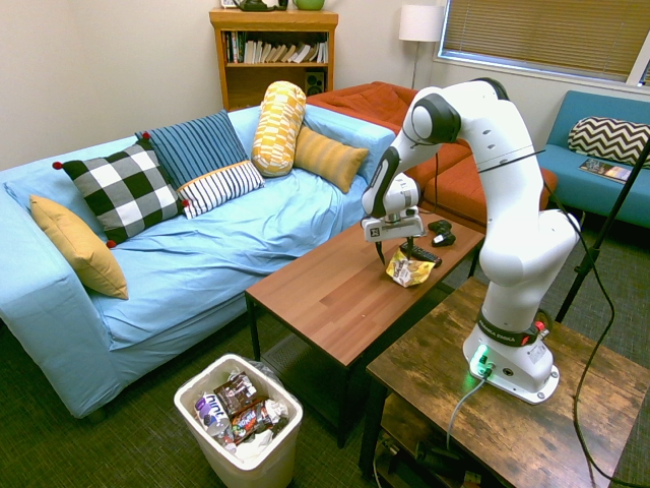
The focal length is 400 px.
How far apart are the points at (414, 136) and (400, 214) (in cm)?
36.1
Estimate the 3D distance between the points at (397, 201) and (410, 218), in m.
0.166
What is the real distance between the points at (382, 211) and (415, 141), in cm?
24.3
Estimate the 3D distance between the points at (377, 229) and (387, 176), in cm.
30.3
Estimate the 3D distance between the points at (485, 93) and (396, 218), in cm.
54.4
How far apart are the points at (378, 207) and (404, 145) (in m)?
0.207
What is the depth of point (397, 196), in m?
1.181
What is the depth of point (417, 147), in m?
1.008
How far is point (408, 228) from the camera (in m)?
1.353
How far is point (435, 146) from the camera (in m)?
1.003
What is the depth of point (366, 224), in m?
1.350
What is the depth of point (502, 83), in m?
0.848
